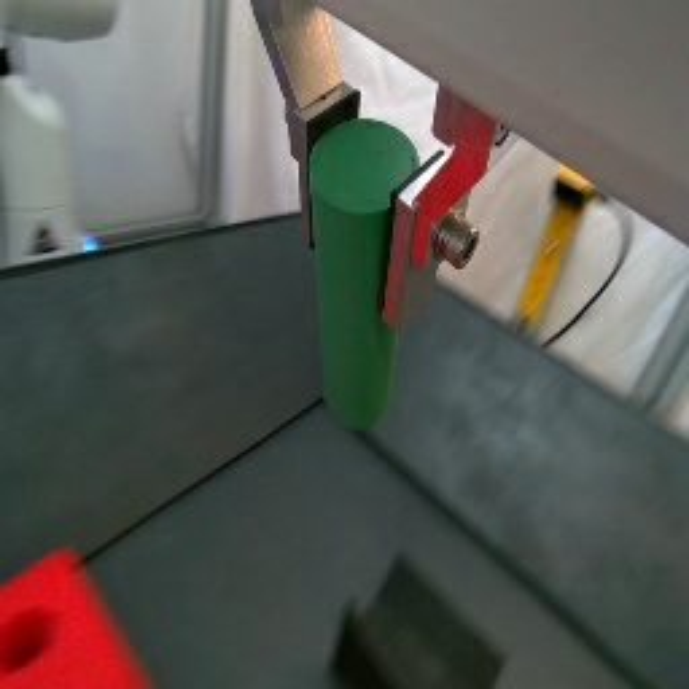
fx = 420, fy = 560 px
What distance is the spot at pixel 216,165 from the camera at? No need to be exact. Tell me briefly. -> Somewhere near 101 cm.
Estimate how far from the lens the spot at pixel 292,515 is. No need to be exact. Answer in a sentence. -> It's about 48 cm away.
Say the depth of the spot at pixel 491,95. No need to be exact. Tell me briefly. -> Somewhere near 8 cm.
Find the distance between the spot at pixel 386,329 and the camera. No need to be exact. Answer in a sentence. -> The depth is 15 cm.
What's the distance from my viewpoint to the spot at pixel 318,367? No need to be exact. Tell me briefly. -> Depth: 63 cm.
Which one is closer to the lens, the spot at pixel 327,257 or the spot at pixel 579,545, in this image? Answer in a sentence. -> The closer one is the spot at pixel 327,257.
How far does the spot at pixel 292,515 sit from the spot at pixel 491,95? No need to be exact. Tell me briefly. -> Just about 45 cm.
